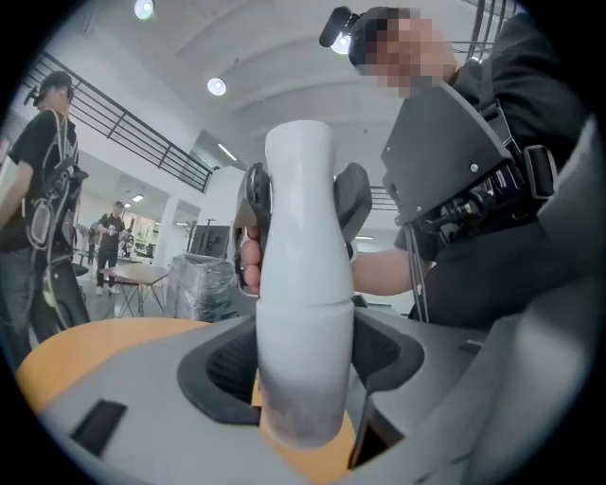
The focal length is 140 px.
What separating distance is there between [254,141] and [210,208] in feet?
17.192

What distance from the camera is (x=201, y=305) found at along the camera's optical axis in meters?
1.422

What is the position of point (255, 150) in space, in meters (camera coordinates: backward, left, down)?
(-7.515, 2.855, -5.334)

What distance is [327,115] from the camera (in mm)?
5160

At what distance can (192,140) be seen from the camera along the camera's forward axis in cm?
428.4

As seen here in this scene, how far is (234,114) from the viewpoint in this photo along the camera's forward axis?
537.6 centimetres

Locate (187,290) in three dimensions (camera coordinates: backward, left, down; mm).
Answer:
(-1433, 1428, 644)

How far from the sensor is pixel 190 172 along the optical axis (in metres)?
4.614

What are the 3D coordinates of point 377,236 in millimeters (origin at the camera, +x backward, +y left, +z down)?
(-5897, -3315, -107)

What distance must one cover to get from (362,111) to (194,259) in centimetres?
752.9

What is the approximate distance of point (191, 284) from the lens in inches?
57.26

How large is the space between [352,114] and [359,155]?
252.0 cm

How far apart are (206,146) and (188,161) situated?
2652 mm

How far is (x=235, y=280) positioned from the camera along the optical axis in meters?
1.903

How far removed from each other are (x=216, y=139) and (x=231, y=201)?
381.8 centimetres

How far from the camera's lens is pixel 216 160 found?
7330mm

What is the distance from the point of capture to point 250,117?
5.670 metres
